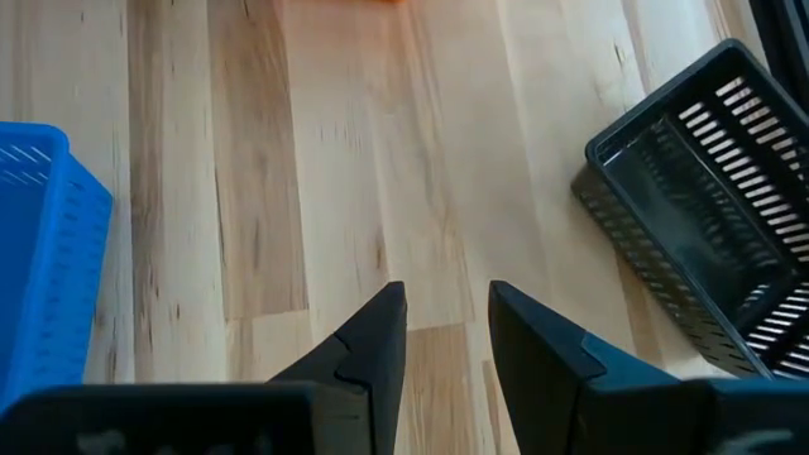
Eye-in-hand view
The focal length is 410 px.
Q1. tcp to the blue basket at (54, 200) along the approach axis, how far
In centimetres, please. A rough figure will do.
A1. 6

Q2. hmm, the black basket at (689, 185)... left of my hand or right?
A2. right

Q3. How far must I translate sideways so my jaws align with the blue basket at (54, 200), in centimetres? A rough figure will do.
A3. 15 to the left

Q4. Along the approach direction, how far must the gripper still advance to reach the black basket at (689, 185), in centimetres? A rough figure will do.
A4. 16

